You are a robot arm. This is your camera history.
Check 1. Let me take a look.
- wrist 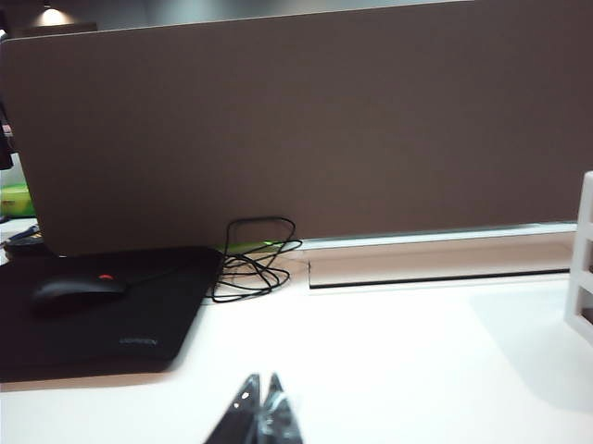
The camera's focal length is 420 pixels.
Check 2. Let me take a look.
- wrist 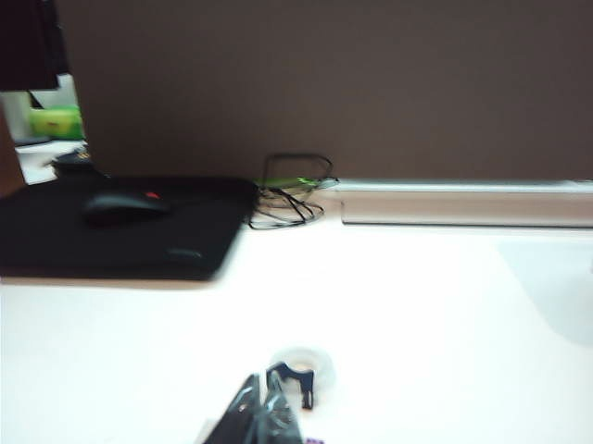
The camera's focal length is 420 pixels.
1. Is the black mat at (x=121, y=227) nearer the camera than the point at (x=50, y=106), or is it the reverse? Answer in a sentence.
The black mat at (x=121, y=227) is closer to the camera.
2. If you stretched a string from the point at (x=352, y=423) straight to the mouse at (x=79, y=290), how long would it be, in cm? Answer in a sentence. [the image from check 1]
I get 35.0 centimeters.
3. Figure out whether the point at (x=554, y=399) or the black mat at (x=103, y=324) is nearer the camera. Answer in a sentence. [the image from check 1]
The point at (x=554, y=399) is closer to the camera.
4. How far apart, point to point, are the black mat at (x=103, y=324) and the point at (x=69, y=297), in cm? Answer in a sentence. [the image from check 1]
It comes to 7.3 centimeters.
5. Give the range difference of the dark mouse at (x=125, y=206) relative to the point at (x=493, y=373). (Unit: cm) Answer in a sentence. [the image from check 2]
The dark mouse at (x=125, y=206) is farther by 20.1 centimeters.
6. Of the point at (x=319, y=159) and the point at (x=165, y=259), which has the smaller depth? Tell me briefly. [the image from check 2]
The point at (x=165, y=259), I think.
